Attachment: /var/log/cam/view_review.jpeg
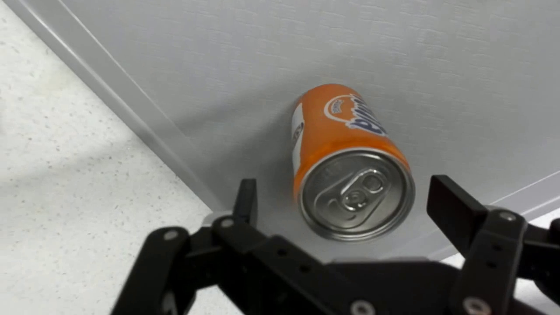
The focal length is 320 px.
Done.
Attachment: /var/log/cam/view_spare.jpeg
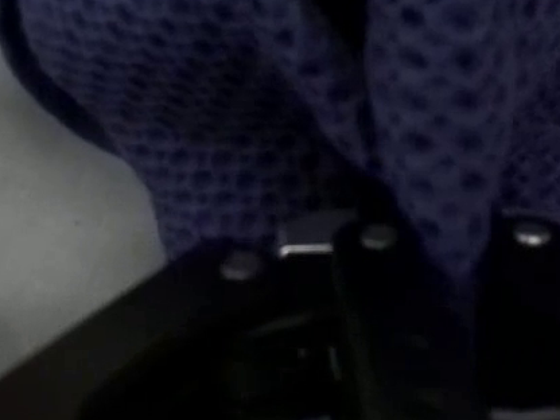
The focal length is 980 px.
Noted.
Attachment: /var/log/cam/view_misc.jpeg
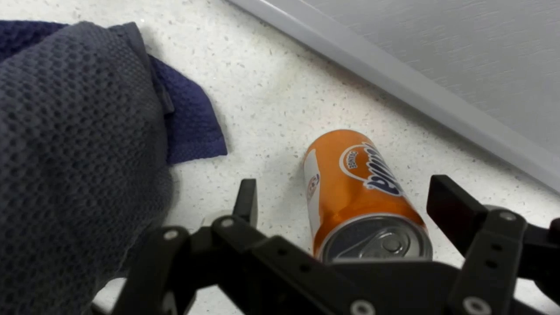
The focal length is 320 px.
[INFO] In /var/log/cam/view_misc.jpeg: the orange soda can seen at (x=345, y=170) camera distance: 0.175m.
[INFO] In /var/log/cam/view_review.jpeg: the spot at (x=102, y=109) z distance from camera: 0.242m.
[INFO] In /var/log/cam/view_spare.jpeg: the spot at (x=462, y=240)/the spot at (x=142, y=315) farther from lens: The spot at (x=462, y=240).
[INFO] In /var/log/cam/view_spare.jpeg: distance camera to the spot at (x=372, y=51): 0.128m.
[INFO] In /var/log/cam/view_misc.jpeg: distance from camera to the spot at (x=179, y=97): 0.211m.
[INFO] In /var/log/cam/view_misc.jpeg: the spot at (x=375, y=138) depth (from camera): 0.236m.
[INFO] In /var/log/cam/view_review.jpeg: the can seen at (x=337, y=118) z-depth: 0.165m.
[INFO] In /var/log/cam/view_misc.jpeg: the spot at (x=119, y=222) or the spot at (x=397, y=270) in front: The spot at (x=397, y=270).
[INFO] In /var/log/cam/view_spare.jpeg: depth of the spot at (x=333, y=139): 0.138m.
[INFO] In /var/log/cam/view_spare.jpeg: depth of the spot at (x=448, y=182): 0.130m.
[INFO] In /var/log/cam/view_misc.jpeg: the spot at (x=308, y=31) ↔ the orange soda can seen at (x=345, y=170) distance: 0.085m.
